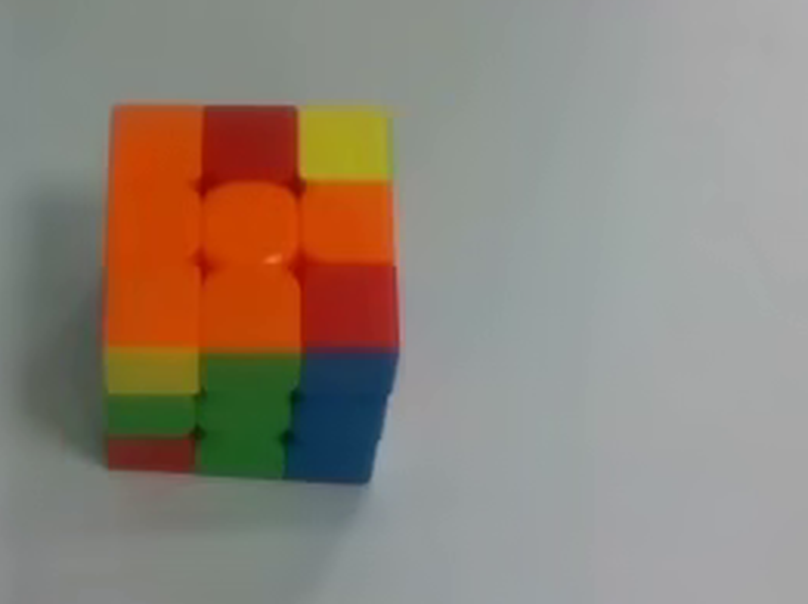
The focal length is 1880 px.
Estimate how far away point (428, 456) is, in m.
0.364
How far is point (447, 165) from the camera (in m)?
0.402
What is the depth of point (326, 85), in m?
0.410
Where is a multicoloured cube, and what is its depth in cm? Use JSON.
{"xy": [252, 308], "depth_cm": 31.5}
